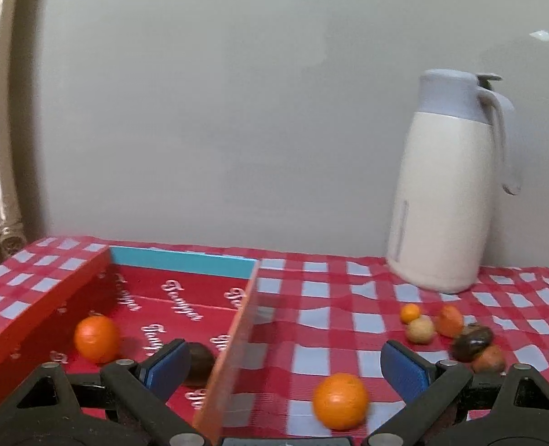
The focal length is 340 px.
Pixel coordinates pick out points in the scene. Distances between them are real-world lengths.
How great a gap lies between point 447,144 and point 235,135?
299mm

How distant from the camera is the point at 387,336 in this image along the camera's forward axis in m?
0.298

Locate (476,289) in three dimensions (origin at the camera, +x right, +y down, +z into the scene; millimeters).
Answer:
(266, 81, 386)

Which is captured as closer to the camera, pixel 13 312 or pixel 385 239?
pixel 13 312

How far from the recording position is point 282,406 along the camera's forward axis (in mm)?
218

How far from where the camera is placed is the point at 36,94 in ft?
1.670

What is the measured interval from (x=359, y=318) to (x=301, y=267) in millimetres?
127

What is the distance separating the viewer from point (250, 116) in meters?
0.487

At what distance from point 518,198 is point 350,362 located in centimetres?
42.7

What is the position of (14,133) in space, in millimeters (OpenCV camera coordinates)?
(-535, -203, 534)

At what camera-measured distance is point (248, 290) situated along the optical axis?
26.3cm

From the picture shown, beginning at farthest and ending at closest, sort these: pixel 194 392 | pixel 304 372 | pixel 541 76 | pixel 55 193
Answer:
pixel 55 193, pixel 541 76, pixel 304 372, pixel 194 392

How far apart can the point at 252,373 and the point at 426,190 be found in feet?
0.878

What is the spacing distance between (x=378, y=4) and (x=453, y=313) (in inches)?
17.11

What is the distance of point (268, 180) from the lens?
512 mm

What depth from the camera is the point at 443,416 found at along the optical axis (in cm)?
6.5

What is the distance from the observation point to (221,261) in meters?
0.324

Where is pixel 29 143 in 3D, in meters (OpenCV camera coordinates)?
(-0.488, -0.174, 0.539)

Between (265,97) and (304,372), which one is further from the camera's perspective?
(265,97)

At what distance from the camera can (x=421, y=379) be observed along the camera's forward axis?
0.094 m

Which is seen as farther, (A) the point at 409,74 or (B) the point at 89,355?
(A) the point at 409,74

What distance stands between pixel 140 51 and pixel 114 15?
3.93 inches

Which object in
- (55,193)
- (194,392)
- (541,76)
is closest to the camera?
(194,392)
